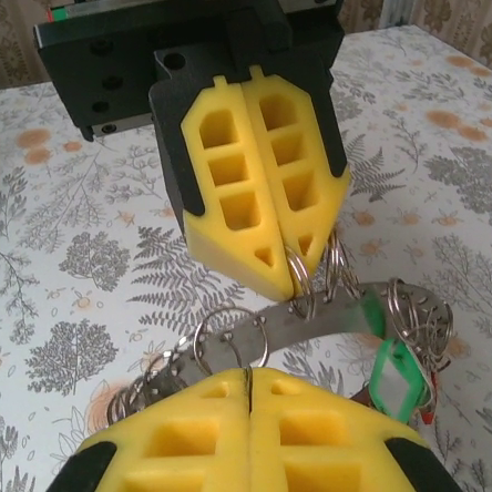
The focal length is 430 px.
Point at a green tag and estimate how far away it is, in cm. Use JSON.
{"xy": [397, 386], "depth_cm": 15.5}
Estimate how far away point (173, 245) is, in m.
0.39
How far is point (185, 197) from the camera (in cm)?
11.7
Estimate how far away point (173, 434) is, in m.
0.07
